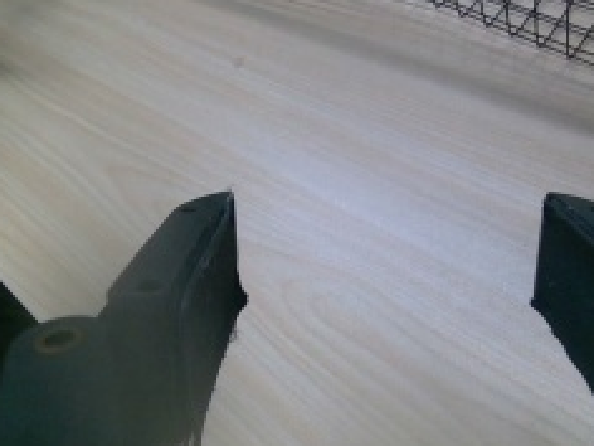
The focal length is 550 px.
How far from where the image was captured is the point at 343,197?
0.215 meters

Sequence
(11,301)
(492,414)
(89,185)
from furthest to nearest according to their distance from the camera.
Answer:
(11,301)
(89,185)
(492,414)

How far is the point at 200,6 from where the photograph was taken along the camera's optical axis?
309 millimetres

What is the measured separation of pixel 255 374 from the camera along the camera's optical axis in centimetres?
19.7

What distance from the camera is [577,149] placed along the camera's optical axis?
0.186m

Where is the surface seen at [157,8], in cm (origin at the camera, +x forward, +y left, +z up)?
(32.4, 8.2, 12.7)

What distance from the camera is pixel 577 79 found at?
197mm

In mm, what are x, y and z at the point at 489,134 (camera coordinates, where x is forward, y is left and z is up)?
(202, -73, 33)

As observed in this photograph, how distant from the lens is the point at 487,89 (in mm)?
211

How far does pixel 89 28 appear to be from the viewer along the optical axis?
34.2 centimetres

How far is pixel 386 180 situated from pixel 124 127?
0.148 metres

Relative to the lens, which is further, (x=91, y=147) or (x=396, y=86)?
(x=91, y=147)

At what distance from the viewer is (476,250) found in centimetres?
18.4

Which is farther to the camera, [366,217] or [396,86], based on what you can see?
[396,86]

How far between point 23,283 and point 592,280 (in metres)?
0.249

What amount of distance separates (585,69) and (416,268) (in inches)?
3.97

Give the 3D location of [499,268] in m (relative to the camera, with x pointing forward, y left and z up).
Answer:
(0.179, -0.068, -0.015)

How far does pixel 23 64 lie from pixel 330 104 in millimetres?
224

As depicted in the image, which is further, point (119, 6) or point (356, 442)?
point (119, 6)

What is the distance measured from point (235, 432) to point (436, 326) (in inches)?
3.03

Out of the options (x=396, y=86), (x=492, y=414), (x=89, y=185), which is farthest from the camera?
(x=89, y=185)

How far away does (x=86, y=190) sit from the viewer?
0.275 meters

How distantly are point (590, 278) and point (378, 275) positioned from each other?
11.4cm
